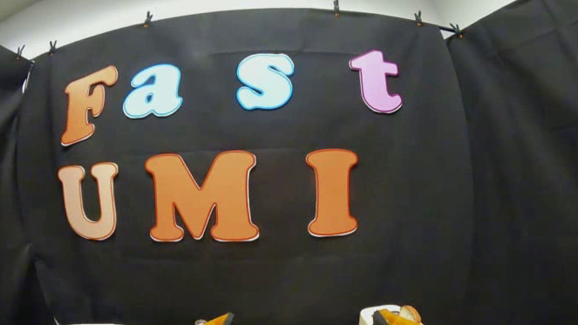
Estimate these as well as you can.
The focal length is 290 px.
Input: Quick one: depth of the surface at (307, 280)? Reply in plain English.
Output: Close to 0.827 m.
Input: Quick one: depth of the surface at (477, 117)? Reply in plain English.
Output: Close to 0.862 m.
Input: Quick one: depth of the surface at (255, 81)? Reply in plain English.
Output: Close to 0.892 m.
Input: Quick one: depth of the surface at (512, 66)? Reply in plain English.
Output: Close to 0.686 m.
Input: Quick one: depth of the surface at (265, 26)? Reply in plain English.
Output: Close to 0.931 m.
